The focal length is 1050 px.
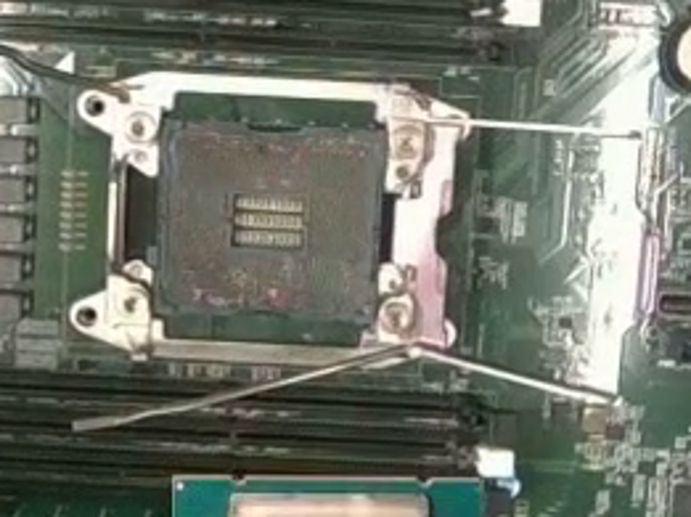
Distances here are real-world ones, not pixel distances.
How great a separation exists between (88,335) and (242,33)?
0.299ft

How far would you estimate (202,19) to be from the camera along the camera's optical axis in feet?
0.890

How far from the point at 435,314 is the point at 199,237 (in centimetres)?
6.5

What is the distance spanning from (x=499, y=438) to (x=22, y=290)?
132 mm

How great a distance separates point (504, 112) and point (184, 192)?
0.088 m

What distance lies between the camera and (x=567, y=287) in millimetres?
292

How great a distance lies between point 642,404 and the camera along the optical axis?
29.9 centimetres

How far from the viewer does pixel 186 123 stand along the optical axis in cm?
27.3

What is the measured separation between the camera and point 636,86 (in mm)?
285

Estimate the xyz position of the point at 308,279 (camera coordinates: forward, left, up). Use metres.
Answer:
(0.281, 0.010, -0.005)

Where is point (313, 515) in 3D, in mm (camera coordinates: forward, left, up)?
(151, 5, -36)

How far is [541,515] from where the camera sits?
11.85 inches

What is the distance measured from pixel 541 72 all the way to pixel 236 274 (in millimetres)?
98

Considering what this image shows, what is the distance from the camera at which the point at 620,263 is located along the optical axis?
11.50 inches

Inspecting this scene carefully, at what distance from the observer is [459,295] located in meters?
0.290

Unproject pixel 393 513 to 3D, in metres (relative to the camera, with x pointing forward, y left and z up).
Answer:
(0.152, -0.007, -0.036)

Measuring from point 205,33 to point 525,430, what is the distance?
139 mm

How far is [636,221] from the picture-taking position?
11.44 inches
